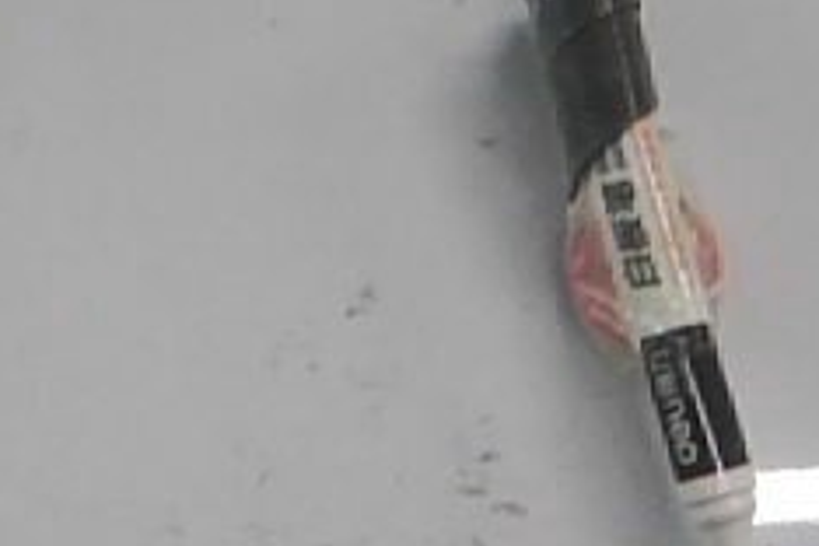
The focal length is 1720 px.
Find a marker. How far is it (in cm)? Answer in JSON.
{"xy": [645, 260], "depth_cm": 31.2}
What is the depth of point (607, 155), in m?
0.31
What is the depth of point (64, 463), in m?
0.34
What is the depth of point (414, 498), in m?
0.34
